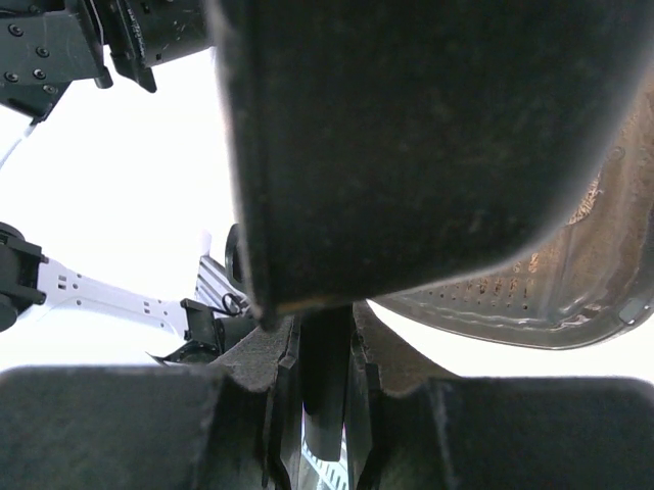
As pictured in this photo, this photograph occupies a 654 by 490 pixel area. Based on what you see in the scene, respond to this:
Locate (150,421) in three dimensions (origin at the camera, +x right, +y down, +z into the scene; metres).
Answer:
(-0.014, 0.014, 0.031)

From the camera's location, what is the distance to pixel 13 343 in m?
0.724

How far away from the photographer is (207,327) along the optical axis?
568 mm

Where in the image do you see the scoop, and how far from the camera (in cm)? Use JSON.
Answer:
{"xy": [429, 134], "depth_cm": 4.6}

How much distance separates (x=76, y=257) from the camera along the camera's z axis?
749 mm

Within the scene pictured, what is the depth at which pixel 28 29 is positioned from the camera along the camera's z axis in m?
0.207

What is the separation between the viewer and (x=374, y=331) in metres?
0.095

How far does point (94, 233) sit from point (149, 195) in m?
0.123

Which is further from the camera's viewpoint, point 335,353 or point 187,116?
point 187,116

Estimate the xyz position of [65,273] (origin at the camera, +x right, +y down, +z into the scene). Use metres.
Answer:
(-0.276, 0.029, 0.413)

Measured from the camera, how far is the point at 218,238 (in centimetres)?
82.3

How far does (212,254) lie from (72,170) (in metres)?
0.295

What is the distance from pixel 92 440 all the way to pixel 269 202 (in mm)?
31

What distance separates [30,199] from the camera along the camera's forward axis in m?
0.685

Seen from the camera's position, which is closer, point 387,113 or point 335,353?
point 387,113

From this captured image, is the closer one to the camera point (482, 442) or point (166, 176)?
point (482, 442)

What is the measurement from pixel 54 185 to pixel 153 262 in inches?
9.02

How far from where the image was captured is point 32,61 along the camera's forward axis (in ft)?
0.715
